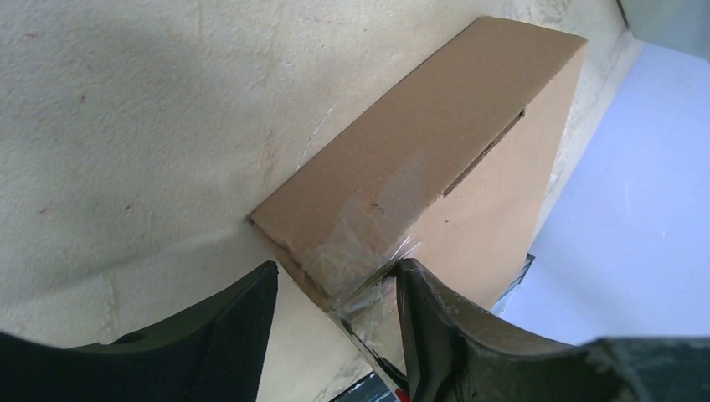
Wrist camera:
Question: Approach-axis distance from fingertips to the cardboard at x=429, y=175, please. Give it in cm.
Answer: ~2.7 cm

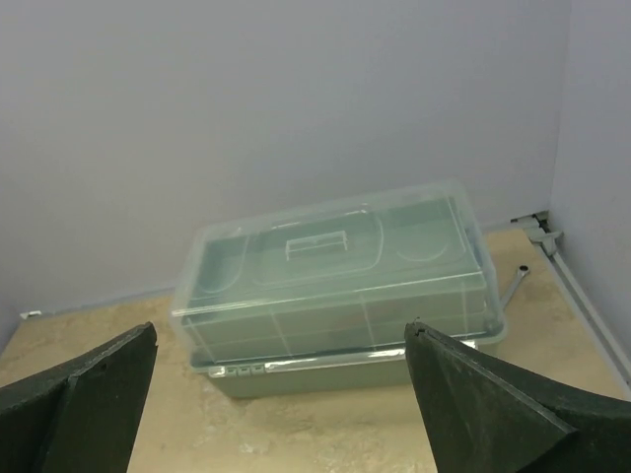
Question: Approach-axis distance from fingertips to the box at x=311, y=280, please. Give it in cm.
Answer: ~24.2 cm

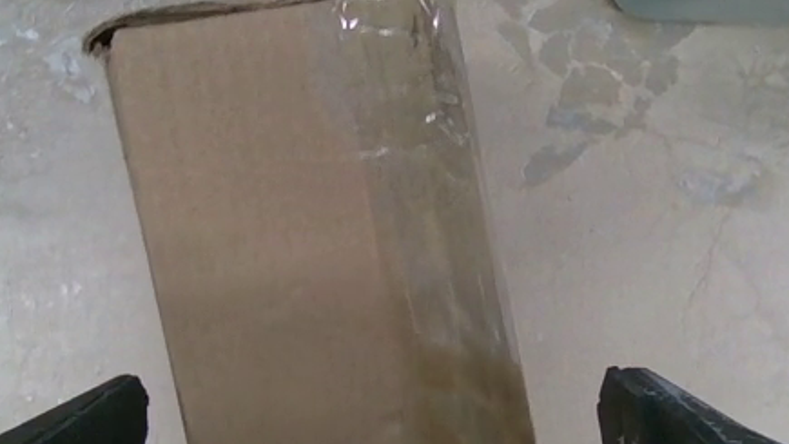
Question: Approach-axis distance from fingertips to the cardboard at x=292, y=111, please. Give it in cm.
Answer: ~2.5 cm

